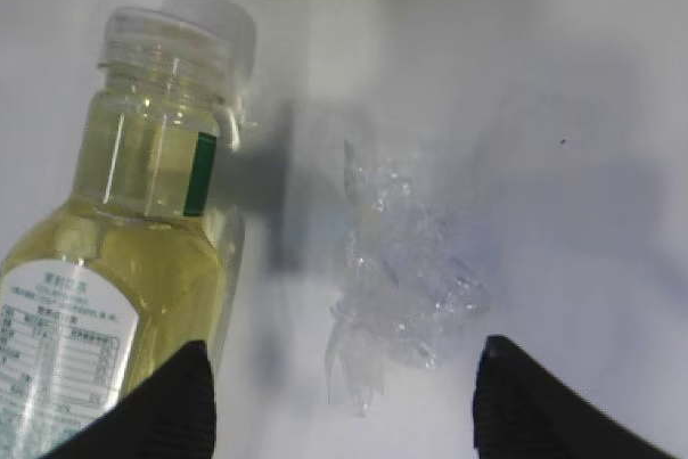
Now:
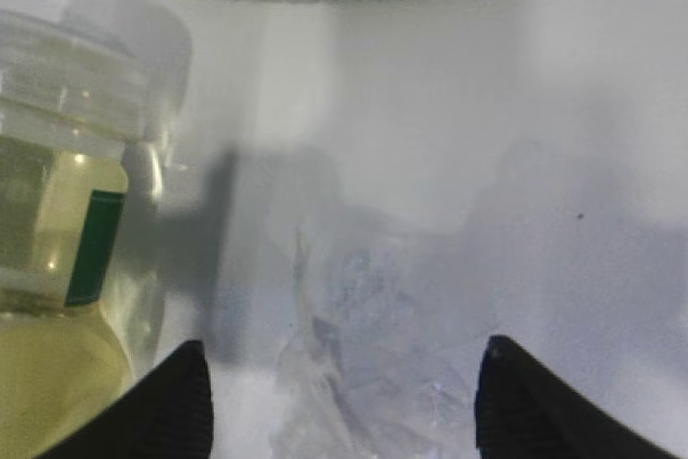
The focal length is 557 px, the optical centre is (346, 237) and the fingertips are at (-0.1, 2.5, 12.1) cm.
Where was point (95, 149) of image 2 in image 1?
[197, 104]
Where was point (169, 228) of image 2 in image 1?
[246, 170]
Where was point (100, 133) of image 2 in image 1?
[201, 92]
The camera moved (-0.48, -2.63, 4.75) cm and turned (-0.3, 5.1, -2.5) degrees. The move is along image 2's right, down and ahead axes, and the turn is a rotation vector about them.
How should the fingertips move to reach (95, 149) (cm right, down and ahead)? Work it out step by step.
In image 1: (197, 104)
Lens distortion: small
Without the rotation = (197, 104) rotated by (0.3, -5.1, 2.5) degrees = (148, 89)
Disparity in y = 89 - 149 = -60 px
Pixels from centre = 89 - 237 = -148 px
Depth = (focal length * move down - pixels from centre * move ahead) / disparity = (557 * (-2.63) - (-148) * 4.75) / (-60) = (-1464.91 - (-703)) / (-60) = -761.91 / (-60) = 12.7 cm
Right of the camera = (x - centre x) * depth / focal length = (95 - 346) * 12.7 / 557 = -5.7 cm
Down from the camera = (y - centre y) * depth / focal length = (149 - 237) * 12.7 / 557 = -2.0 cm
From the fingertips = (right, down, depth) - fingertips = (-5.7, -2.0, 12.7) - (-0.1, 2.5, 12.1) = (-5.6, -4.5, 0.6) cm
Between the fingers? no
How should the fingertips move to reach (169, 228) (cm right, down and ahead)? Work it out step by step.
In image 1: (246, 170)
Lens distortion: small
Without the rotation = (246, 170) rotated by (0.3, -5.1, 2.5) degrees = (197, 160)
Disparity in y = 160 - 228 = -68 px
Pixels from centre = 160 - 237 = -77 px
Depth = (focal length * move down - pixels from centre * move ahead) / disparity = (557 * (-2.63) - (-77) * 4.75) / (-68) = (-1464.91 - (-365.75)) / (-68) = -1099.16 / (-68) = 16.2 cm
Right of the camera = (x - centre x) * depth / focal length = (169 - 346) * 16.2 / 557 = -5.1 cm
Down from the camera = (y - centre y) * depth / focal length = (228 - 237) * 16.2 / 557 = -0.3 cm
From the fingertips = (right, down, depth) - fingertips = (-5.1, -0.3, 16.2) - (-0.1, 2.5, 12.1) = (-5.0, -2.8, 4.1) cm
Between the fingers? no
